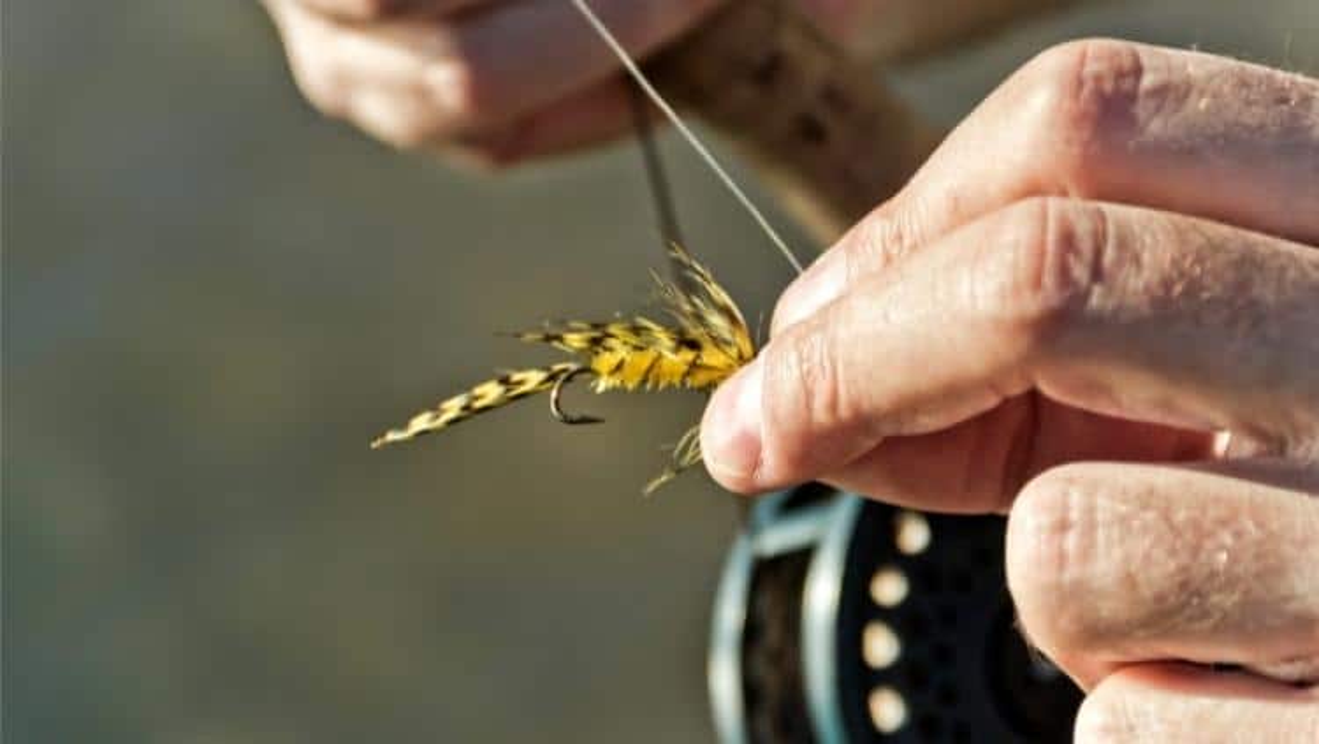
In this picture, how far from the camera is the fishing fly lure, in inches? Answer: around 14.3 inches
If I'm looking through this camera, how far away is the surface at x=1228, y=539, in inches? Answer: around 13.3 inches
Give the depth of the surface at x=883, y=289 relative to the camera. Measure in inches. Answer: around 13.6 inches
